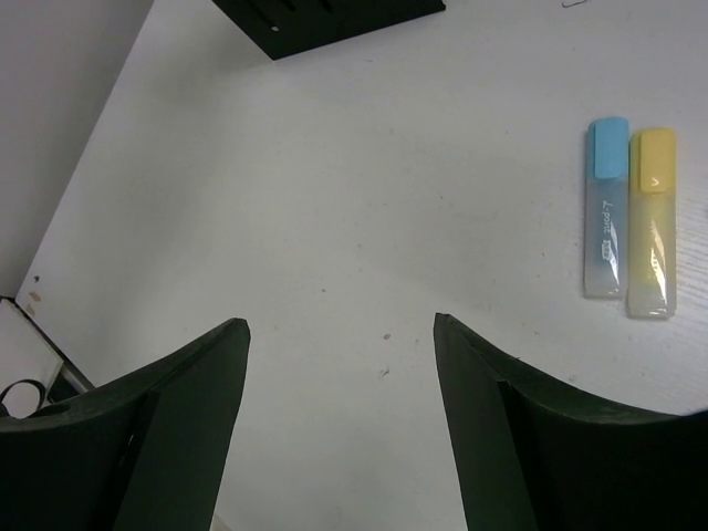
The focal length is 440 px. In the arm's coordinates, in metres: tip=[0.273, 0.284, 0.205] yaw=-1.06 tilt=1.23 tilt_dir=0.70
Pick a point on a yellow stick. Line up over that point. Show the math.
Yellow stick: at (652, 221)
Where the gripper would land: (469, 365)
Error right in the image ≈ 0.119 m
Error up in the image ≈ 0.075 m
Image right, in the arm's axes = (cos(yaw), sin(yaw)) = (cos(-1.06), sin(-1.06)) = (0.489, -0.872)
Image up, in the arm's axes = (-sin(yaw), cos(yaw)) = (0.872, 0.489)
Move = error right × image right + error up × image up = 0.119 × (0.489, -0.872) + 0.075 × (0.872, 0.489) = (0.124, -0.067) m
Target = tip + move = (0.273, 0.284) + (0.124, -0.067) = (0.397, 0.217) m
Distance to move = √(0.124² + (-0.067)²) = 0.141 m
Already lined up (within 0.02 m)? 0.141 ≥ 0.02, so no
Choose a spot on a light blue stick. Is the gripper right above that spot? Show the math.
Light blue stick: at (604, 210)
Where the gripper would land: (469, 365)
Error right in the image ≈ 0.096 m
Error up in the image ≈ 0.087 m
Image right, in the arm's axes = (cos(yaw), sin(yaw)) = (cos(-1.06), sin(-1.06)) = (0.489, -0.872)
Image up, in the arm's axes = (-sin(yaw), cos(yaw)) = (0.872, 0.489)
Move = error right × image right + error up × image up = 0.096 × (0.489, -0.872) + 0.087 × (0.872, 0.489) = (0.123, -0.041) m
Target = tip + move = (0.273, 0.284) + (0.123, -0.041) = (0.396, 0.243) m
Distance to move = √(0.123² + (-0.041)²) = 0.130 m
Lined up (within 0.02 m)? 0.130 ≥ 0.02, so no
